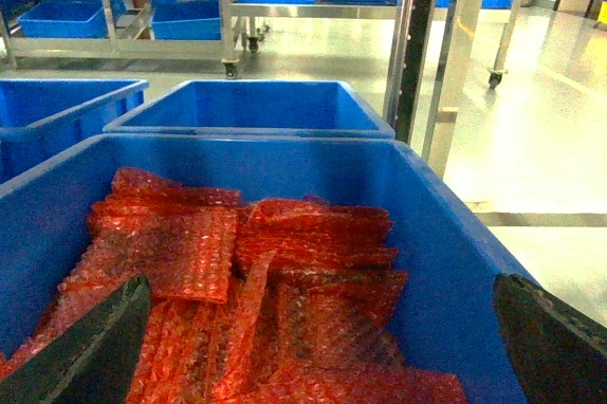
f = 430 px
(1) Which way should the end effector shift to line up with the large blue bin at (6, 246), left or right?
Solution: left
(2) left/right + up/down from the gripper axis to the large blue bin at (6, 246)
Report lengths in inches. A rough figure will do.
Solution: left by 8 inches, then down by 5 inches
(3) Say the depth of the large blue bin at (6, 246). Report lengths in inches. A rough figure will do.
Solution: 12 inches
